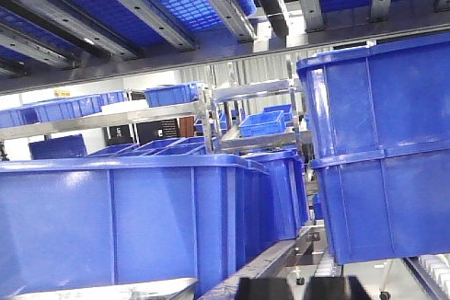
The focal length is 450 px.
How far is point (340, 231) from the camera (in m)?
0.673
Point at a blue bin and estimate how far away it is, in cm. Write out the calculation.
Pixel: (417, 90)
Opposite edges: (412, 38), (427, 140)
Apparent span = sqrt((427 - 412)^2 + (140 - 38)^2) = 103 px
Physical span ≈ 15.2 cm
Distance from the camera = focal length * physical span / apparent span = 450 * 15.2 / 103 = 66.4 cm
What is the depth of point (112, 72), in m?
1.354
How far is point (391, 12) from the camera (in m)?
1.148
